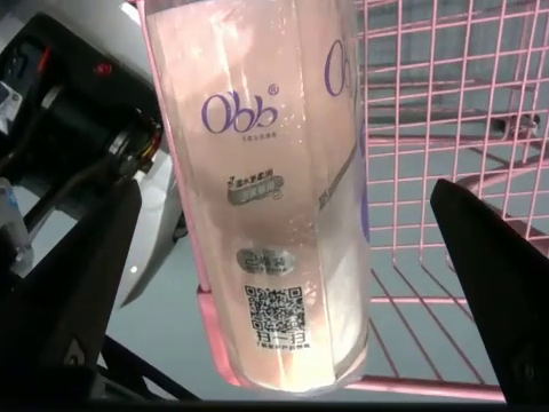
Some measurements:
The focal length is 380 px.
Please tell me the depth of the point at (249, 156) as seen from the camera.
(a) 24 centimeters (b) 15 centimeters (c) 9 centimeters (d) 40 centimeters
b
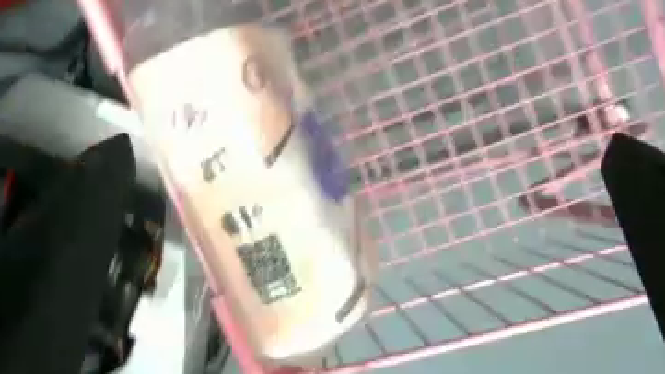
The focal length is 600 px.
Please tell me the depth of the pale wrapped pack at (247, 214) as seen from the camera.
(a) 34 centimeters (b) 19 centimeters
a
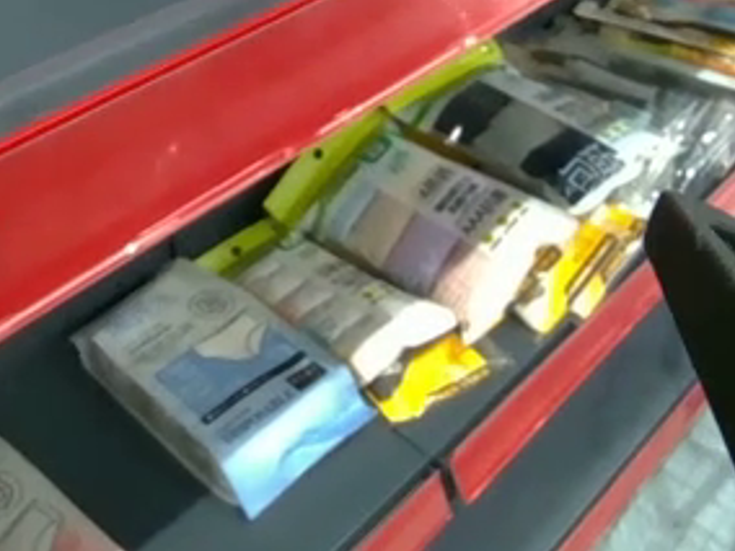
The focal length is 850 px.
Please tell me the depth of the point at (128, 500) as seen from the camera.
(a) 83 centimeters (b) 39 centimeters (c) 57 centimeters
c
